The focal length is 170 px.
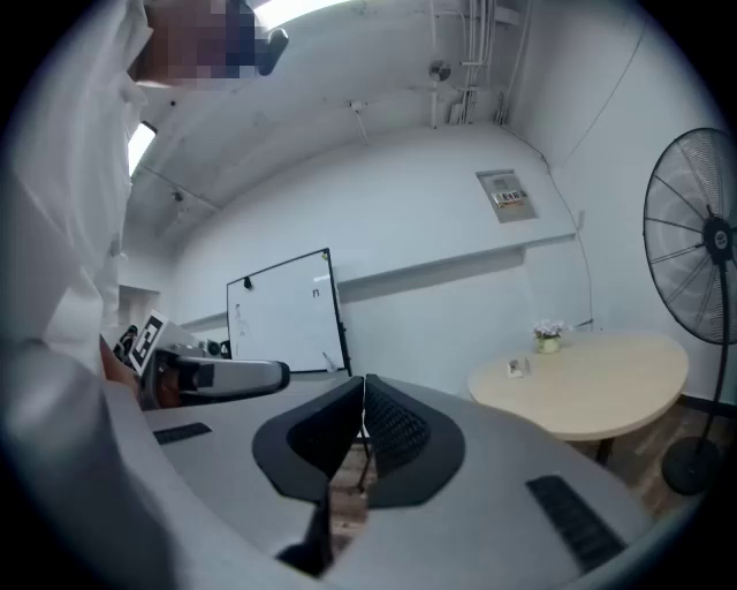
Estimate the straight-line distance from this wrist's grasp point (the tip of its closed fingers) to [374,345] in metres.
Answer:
1.334

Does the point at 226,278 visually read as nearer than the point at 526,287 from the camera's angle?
No

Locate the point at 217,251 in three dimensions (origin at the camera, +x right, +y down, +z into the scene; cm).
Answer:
(-186.4, -51.1, 170.5)

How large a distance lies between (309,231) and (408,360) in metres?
1.385

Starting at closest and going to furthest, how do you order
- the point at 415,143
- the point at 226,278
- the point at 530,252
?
1. the point at 530,252
2. the point at 415,143
3. the point at 226,278

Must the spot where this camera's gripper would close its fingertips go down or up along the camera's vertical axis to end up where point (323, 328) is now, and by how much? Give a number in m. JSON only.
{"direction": "down", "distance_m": 0.195}

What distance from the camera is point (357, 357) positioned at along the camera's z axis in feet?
4.591

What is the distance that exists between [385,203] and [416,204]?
0.842 ft

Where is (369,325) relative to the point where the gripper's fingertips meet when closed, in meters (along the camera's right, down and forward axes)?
(0.004, 0.211, 1.309)

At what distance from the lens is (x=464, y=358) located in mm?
1248

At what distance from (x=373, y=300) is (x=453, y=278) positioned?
680 millimetres

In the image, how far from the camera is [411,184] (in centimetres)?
133.5

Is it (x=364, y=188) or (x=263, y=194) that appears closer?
(x=364, y=188)

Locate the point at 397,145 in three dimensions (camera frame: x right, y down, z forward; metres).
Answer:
(0.281, -1.463, 1.412)

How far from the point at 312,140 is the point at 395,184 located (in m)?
1.031

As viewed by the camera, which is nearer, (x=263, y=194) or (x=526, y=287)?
(x=526, y=287)

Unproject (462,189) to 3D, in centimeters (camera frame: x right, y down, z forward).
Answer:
(78.9, -88.3, 125.1)

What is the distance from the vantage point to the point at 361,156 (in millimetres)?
1469

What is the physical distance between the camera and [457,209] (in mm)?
1242

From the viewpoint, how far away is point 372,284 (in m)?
1.452

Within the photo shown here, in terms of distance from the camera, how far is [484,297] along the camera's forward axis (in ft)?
4.198

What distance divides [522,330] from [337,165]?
2.286 m

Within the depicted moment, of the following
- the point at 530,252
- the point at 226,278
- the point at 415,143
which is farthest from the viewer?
the point at 226,278

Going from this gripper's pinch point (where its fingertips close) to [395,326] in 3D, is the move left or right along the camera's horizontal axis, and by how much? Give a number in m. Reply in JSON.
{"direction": "right", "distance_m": 0.217}

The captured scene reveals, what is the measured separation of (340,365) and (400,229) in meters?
1.098

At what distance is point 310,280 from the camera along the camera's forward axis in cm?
124.2

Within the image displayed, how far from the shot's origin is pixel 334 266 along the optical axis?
136.9 centimetres
